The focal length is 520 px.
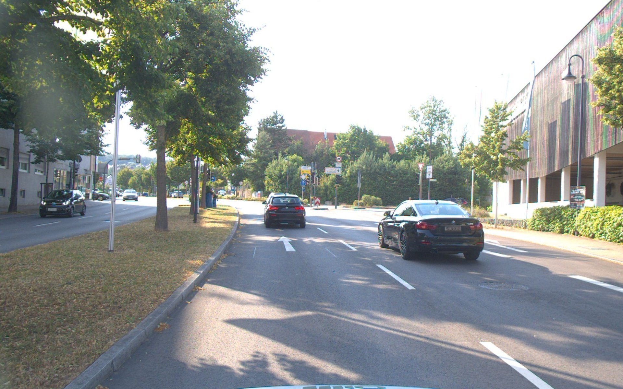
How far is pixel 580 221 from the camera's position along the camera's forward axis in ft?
66.0

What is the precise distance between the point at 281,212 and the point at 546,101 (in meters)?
17.2

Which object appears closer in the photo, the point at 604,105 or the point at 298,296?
the point at 298,296

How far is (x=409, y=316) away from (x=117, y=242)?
384 inches

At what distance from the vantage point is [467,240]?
1155 centimetres

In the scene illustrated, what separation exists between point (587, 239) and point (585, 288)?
10.5m

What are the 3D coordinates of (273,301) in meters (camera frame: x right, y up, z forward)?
(-0.62, -1.48, 7.39)

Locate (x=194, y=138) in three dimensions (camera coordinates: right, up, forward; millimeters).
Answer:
(-5006, 2055, 21503)

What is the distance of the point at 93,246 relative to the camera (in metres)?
13.1

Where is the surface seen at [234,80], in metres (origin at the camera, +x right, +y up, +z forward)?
(-2.52, 3.25, 16.12)

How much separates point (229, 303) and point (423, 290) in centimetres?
313

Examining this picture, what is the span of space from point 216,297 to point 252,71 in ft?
30.3

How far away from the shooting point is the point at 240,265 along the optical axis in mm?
11023

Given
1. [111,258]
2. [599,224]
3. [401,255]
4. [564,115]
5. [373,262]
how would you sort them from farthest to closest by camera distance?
[564,115] > [599,224] > [401,255] > [373,262] > [111,258]

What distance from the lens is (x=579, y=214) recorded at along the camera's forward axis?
20.2 m

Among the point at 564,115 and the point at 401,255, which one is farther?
the point at 564,115

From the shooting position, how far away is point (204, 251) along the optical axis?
12.5 m

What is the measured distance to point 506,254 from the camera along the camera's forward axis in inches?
541

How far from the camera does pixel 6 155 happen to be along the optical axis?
115 ft

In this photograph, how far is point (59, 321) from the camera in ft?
18.1

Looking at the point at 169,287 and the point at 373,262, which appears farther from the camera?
the point at 373,262

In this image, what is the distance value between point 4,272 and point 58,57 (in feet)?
12.9

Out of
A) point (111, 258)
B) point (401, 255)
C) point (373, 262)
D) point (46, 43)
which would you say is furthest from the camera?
point (401, 255)
